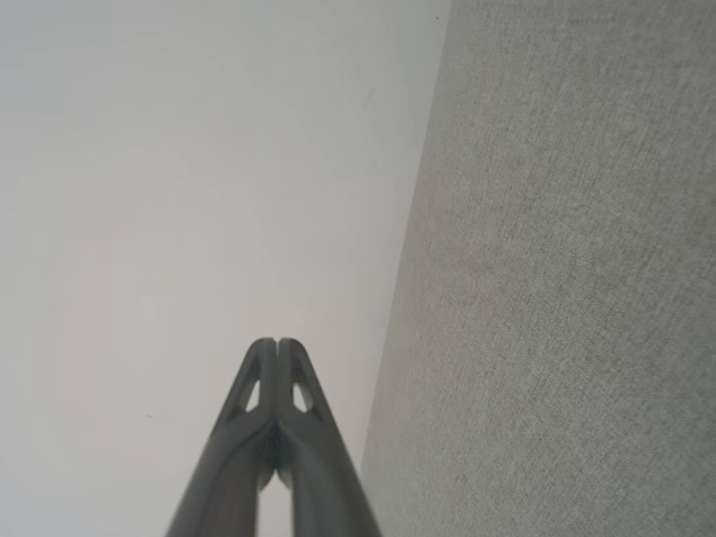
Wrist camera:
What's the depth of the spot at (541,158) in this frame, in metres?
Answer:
Depth: 0.220 metres.
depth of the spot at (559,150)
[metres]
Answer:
Looks like 0.209 metres.
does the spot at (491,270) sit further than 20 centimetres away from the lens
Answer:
Yes
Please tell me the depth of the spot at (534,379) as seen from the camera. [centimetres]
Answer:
22.1 centimetres or so.
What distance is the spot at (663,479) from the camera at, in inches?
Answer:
Somewhere near 6.2 inches.
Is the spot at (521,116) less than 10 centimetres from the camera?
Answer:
No
